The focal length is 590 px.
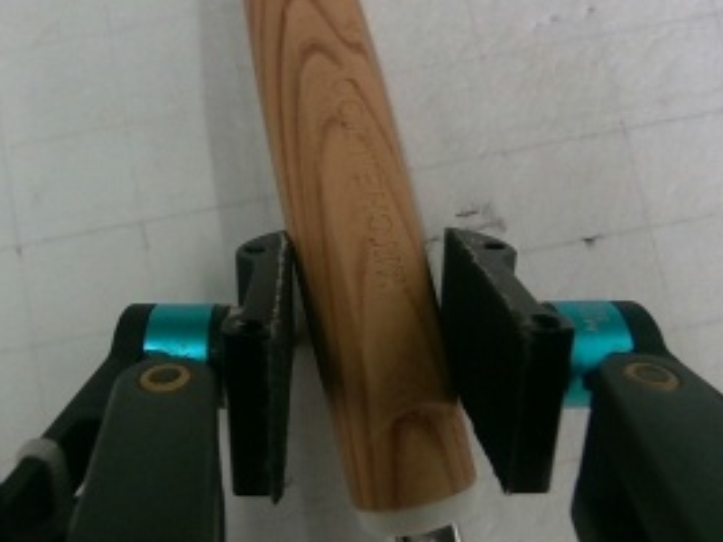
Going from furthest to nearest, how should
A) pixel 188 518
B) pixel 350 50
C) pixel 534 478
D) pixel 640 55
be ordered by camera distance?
pixel 640 55, pixel 350 50, pixel 534 478, pixel 188 518

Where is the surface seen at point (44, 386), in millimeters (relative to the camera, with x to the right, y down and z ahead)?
(-58, 21, 103)

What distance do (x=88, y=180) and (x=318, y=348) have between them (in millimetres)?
56

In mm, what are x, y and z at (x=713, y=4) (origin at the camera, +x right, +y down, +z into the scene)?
(69, -53, 120)

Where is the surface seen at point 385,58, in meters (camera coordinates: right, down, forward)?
(0.005, -0.041, 0.114)

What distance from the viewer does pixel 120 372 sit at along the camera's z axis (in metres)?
0.068

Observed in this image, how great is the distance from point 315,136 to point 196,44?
0.117ft

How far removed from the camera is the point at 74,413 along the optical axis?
0.064 metres

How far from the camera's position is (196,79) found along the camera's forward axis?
11.0 cm

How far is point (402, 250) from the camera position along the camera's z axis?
3.37 inches

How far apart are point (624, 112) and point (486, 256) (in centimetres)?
5.6

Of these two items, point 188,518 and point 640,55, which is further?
point 640,55

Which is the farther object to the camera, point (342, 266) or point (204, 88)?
point (204, 88)

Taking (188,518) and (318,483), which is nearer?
(188,518)

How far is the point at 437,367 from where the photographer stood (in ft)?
0.274

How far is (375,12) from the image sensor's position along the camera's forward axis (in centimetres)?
11.4

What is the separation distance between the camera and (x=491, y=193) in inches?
4.46

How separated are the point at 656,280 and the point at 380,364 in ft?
0.202

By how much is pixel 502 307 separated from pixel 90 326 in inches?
2.93

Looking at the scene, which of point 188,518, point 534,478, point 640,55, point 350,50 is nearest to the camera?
point 188,518

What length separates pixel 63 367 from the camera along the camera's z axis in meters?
0.104

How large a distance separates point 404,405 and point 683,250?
67 millimetres

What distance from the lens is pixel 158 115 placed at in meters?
0.109
